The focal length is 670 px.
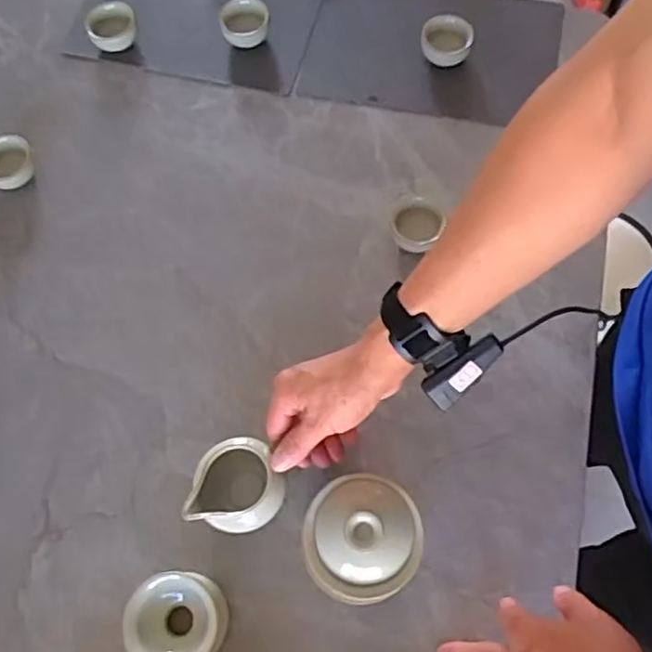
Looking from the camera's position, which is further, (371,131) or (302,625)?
(371,131)

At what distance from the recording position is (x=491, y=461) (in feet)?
2.068

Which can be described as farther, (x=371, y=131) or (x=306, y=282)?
(x=371, y=131)

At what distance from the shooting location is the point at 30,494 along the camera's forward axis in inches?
24.88

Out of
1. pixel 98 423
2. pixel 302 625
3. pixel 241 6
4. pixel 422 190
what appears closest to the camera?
pixel 302 625

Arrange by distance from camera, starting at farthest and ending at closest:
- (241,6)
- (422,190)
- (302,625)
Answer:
(241,6), (422,190), (302,625)

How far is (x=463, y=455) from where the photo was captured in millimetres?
633

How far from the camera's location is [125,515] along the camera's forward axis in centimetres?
62.6

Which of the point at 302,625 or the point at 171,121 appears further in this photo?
the point at 171,121

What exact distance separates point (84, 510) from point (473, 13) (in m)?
0.690

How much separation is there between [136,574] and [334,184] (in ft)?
1.435

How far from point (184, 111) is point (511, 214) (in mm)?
488

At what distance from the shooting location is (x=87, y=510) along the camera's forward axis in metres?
0.628

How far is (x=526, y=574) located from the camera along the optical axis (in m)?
0.593

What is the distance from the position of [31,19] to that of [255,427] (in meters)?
0.593

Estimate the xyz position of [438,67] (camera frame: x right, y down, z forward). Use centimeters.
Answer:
(13.3, -30.5, 78.6)

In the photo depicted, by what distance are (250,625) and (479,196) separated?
1.337ft

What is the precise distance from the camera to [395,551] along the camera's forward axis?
1.829ft

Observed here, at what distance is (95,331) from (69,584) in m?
0.238

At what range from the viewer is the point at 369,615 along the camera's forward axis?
586mm

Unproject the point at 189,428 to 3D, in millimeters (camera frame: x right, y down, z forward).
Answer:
(-130, 97, 647)

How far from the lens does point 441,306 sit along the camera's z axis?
486mm

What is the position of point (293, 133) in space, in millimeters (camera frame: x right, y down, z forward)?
(-37, -220, 764)
